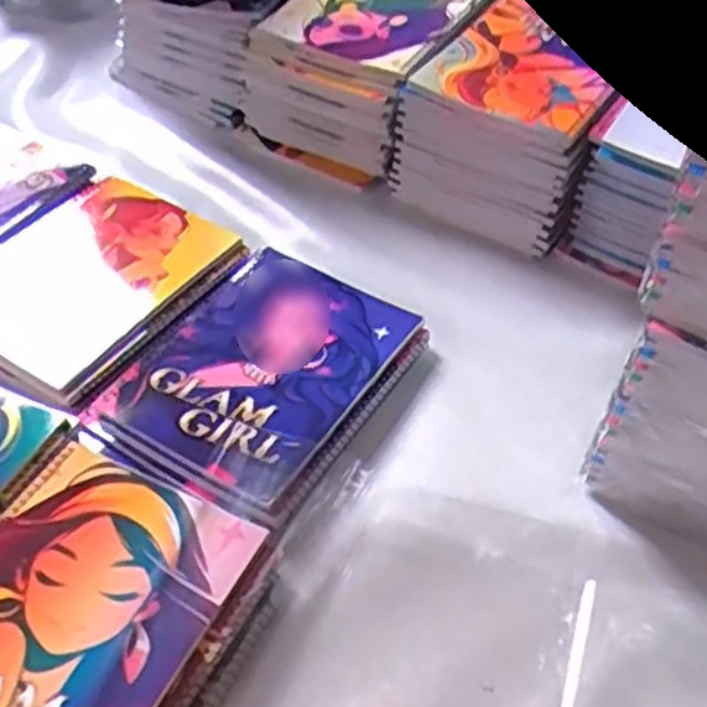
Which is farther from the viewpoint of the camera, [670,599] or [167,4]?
[167,4]

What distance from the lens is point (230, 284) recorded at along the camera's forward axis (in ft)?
2.136

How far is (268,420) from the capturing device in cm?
56.3

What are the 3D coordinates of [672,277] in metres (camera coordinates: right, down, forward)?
(0.162, -0.038, 0.420)

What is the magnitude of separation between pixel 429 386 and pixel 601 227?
0.219 metres

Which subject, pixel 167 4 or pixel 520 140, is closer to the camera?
pixel 520 140

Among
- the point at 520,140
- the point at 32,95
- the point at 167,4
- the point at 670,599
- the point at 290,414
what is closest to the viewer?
the point at 670,599

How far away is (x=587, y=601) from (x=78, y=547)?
12.05 inches

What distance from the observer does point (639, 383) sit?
18.26 inches

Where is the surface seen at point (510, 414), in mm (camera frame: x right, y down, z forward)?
(113, 44, 600)

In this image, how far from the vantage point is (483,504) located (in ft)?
1.777

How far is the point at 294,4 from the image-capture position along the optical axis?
74.8 cm

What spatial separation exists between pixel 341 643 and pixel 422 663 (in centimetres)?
4.8

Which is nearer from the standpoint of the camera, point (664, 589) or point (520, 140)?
point (664, 589)

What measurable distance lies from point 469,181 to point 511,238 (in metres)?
0.060

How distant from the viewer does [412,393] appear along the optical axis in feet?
1.981

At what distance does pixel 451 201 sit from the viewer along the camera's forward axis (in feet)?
2.355

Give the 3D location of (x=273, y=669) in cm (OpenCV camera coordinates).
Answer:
(-4.5, 17.7, 47.3)

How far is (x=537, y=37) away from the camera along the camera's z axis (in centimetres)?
72.5

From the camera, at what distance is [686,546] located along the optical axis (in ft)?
1.765

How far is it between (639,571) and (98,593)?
12.87 inches

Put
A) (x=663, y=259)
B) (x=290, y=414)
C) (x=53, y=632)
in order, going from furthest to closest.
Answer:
(x=290, y=414), (x=53, y=632), (x=663, y=259)

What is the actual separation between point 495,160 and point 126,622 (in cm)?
43.3
